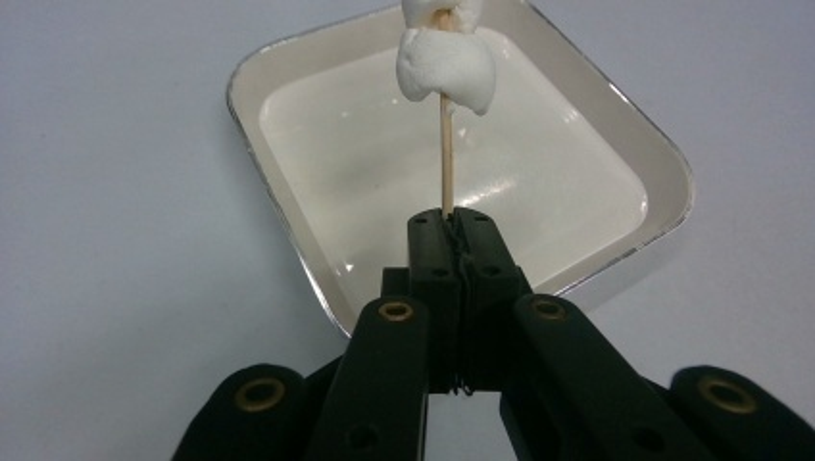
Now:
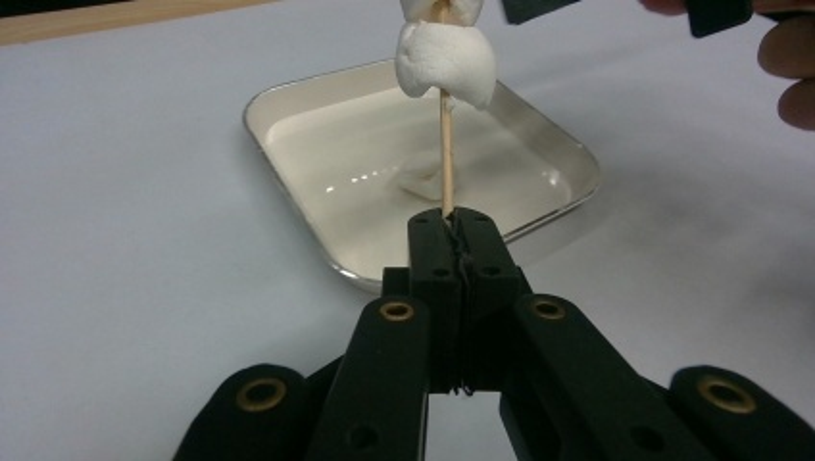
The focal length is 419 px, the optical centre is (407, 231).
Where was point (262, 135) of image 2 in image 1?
[251, 114]
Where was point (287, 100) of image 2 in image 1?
[285, 63]
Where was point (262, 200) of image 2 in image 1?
[254, 211]
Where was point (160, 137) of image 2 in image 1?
[127, 112]
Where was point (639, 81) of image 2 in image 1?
[751, 26]
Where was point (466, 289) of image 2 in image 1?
on the gripper
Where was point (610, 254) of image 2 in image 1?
[695, 300]
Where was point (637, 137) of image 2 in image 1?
[742, 117]
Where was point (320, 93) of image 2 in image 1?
[328, 50]
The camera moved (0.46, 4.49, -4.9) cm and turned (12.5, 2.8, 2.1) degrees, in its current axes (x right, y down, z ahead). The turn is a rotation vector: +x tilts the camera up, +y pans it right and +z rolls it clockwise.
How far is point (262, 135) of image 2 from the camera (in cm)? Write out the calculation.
In image 1: (251, 114)
Lens distortion: small
Corrected for the turn = (251, 114) rotated by (-12.5, -2.8, -2.1) degrees = (231, 213)
Disparity in y = 213 − 135 = 78 px
Pixels from centre = 213 − 231 = -18 px
Depth = (focal length × move down − pixels from centre × move ahead) ÷ disparity = (419 × 4.49 − (-18) × (-4.9)) ÷ 78 = (1881.31 − 88.2) ÷ 78 = 1793.11 ÷ 78 = 23.0 cm
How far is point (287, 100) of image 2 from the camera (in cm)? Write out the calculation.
In image 1: (285, 63)
Lens distortion: small
Corrected for the turn = (285, 63) rotated by (-12.5, -2.8, -2.1) degrees = (266, 165)
Disparity in y = 165 − 100 = 65 px
Pixels from centre = 165 − 231 = -66 px
Depth = (focal length × move down − pixels from centre × move ahead) ÷ disparity = (419 × 4.49 − (-66) × (-4.9)) ÷ 65 = (1881.31 − 323.4) ÷ 65 = 1557.91 ÷ 65 = 24.0 cm
